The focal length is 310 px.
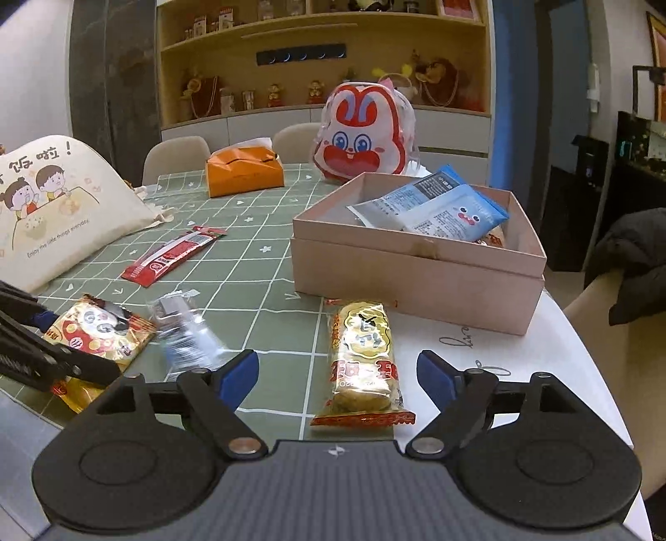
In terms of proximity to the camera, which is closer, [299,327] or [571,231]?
[299,327]

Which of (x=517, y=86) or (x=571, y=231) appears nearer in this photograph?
(x=571, y=231)

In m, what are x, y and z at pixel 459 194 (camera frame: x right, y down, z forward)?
(0.122, -0.086, 0.284)

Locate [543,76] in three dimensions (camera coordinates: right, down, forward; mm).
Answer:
(1960, -1938, 1962)

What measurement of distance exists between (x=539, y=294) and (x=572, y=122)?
278.4cm

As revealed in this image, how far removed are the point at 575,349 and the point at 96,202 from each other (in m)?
0.62

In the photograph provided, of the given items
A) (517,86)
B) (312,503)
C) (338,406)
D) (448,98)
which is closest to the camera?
(312,503)

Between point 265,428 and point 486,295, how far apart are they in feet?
0.57

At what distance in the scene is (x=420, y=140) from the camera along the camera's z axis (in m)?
1.28

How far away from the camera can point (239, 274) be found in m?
0.30

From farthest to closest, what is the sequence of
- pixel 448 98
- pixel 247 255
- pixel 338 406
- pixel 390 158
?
pixel 448 98 > pixel 390 158 > pixel 247 255 > pixel 338 406

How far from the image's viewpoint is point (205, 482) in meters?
0.04

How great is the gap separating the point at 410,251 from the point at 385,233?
22 mm

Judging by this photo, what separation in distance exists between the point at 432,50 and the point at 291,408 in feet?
5.79

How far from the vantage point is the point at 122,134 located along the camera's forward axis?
1.41 m

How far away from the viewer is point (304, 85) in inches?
56.01

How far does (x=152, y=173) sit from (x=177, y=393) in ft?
5.13

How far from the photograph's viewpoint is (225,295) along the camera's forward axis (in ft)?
0.89

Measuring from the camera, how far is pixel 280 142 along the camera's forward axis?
1.11m

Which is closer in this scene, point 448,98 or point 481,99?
point 481,99

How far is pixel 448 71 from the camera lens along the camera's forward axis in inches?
50.52

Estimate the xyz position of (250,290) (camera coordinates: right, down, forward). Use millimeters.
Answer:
(-79, 8, 276)

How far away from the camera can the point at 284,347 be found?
21.1 cm
